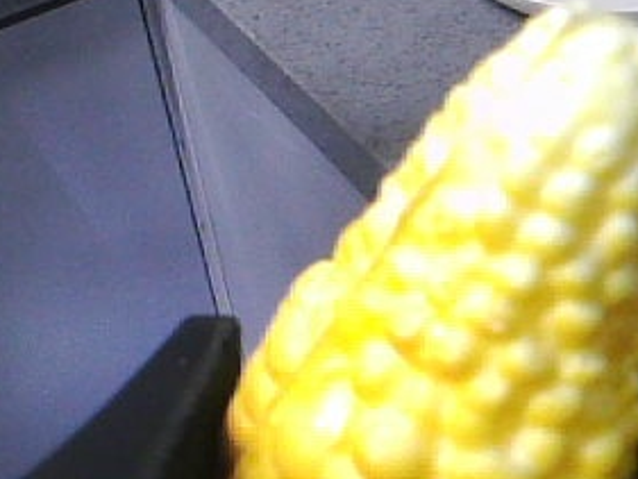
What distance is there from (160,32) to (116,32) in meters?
0.03

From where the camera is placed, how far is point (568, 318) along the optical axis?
0.08 m

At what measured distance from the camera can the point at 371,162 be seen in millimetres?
591

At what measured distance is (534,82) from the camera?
86mm

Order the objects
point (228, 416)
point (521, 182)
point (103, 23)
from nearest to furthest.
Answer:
point (521, 182) < point (228, 416) < point (103, 23)

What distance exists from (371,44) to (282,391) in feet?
1.89

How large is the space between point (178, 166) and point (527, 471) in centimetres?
85.8

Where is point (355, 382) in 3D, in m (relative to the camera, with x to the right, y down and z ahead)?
(0.003, 0.011, 0.088)

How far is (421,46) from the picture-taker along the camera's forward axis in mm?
649

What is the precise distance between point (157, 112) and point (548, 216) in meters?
0.82

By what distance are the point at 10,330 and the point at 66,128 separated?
0.24 metres

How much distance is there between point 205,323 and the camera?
11.6 cm

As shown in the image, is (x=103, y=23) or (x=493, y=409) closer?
(x=493, y=409)

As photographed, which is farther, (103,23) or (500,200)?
(103,23)

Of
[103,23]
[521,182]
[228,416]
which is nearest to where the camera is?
[521,182]

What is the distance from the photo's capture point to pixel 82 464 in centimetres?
9.0

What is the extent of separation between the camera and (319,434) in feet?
0.29

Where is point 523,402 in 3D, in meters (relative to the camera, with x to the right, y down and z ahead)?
(0.015, 0.012, 0.084)

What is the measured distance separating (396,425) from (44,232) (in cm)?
85.4

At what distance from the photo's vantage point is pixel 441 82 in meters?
0.63

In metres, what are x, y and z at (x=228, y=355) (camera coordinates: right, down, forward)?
(-0.008, 0.011, 0.109)

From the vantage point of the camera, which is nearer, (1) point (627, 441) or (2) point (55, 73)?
(1) point (627, 441)

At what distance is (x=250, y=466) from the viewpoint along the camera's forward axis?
0.313 ft
